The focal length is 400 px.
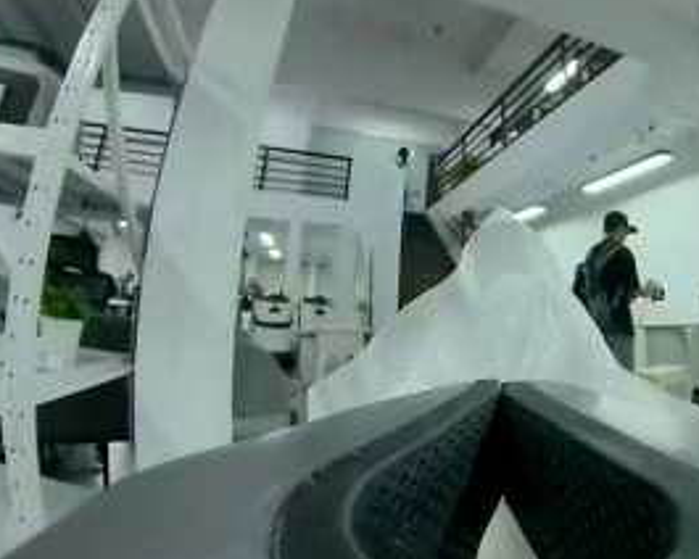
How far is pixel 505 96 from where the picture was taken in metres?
4.27

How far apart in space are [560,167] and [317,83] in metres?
4.29

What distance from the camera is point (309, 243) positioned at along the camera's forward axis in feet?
21.47

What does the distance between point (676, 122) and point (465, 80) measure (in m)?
4.46

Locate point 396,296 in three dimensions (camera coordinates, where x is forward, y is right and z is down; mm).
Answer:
(3151, 360, 138)

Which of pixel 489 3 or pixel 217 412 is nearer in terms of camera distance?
pixel 217 412

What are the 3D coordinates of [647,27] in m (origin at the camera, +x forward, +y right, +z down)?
(1.410, 1.512, -1.319)

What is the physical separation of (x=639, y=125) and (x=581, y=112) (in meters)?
0.51

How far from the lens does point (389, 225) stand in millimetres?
3322

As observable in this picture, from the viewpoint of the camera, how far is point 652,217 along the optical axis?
3.11 metres

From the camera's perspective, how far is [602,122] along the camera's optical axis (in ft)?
8.12

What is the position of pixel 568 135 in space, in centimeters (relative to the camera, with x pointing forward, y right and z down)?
(293.8, 186.9, -123.2)

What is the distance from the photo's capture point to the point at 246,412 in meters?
1.49

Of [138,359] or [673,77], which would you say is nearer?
[138,359]

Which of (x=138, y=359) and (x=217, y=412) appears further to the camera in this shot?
(x=217, y=412)

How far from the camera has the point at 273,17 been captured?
47.05 inches

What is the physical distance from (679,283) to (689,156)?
123.5cm

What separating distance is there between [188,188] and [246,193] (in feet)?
0.64

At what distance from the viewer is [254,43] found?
46.33 inches

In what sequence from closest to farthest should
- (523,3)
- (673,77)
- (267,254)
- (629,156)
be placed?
(523,3) → (673,77) → (629,156) → (267,254)

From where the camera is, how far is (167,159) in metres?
1.09

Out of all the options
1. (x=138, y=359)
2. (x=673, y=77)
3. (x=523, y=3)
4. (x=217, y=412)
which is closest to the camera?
(x=138, y=359)

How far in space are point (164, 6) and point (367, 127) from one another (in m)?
6.24
